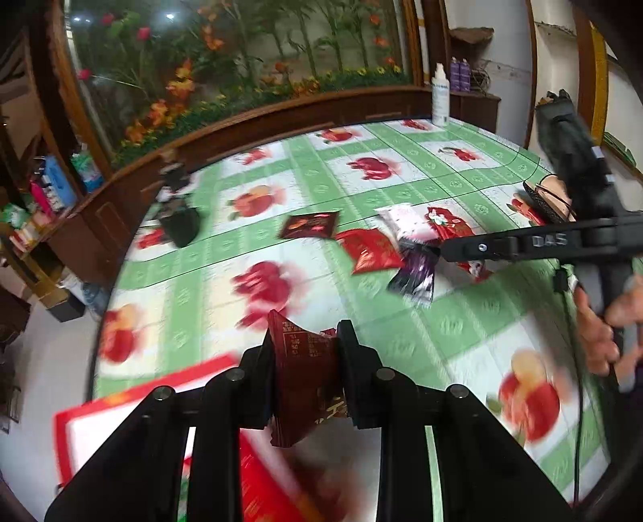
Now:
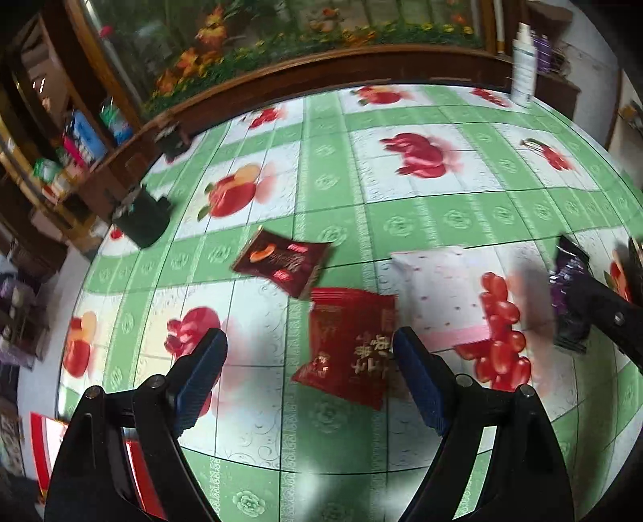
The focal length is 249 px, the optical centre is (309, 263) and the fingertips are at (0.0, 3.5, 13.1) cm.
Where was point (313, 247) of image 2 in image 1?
[330, 214]
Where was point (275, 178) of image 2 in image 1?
[284, 191]
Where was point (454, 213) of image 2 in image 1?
[401, 192]
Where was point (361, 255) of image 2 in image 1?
[355, 217]
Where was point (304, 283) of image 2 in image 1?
[331, 230]
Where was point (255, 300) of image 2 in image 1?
[300, 249]
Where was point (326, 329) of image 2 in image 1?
[359, 245]
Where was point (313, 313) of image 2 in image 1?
[345, 242]
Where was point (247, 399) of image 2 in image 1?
[316, 297]
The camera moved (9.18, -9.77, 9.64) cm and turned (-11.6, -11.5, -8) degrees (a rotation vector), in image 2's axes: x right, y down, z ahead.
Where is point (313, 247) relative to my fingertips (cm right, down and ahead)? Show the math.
Match in image 1: (330, 214)
Lens distortion: small
Corrected for the turn = (330, 214) rotated by (11.6, 11.5, 8) degrees = (396, 163)
Shift in y = 163 - 247 = -84 px
Pixels from centre = 163 - 263 = -100 px
Depth = (focal length × move down - pixels from centre × move ahead) / shift = (249 × (-9.77) - (-100) × 9.64) / (-84) = (-2432.73 - (-964)) / (-84) = -1468.73 / (-84) = 17.5 cm
Right of the camera = (x - centre x) × depth / focal length = (313 - 309) × 17.5 / 249 = 0.3 cm
Down from the camera = (y - centre y) × depth / focal length = (247 - 263) × 17.5 / 249 = -1.1 cm
From the fingertips = (right, down, depth) - fingertips = (0.3, -1.1, 17.5) - (0.0, 3.5, 13.1) = (0.3, -4.6, 4.4) cm
Would the fingertips close on that exact spot? no
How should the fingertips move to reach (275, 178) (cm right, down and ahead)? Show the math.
Match in image 1: (284, 191)
Lens distortion: small
Corrected for the turn = (284, 191) rotated by (11.6, 11.5, 8) degrees = (349, 132)
Shift in x = 349 - 275 = 74 px
Pixels from centre = 349 - 309 = 40 px
Depth = (focal length × move right - pixels from centre × move ahead) / shift = (249 × 9.18 - 40 × 9.64) / 74 = (2285.82 - 385.6) / 74 = 1900.22 / 74 = 25.7 cm
Right of the camera ≈ -3.7 cm
Down from the camera ≈ -9.1 cm
From the fingertips = (right, down, depth) - fingertips = (-3.7, -9.1, 25.7) - (0.0, 3.5, 13.1) = (-3.7, -12.6, 12.6) cm
Would the fingertips close on that exact spot? no
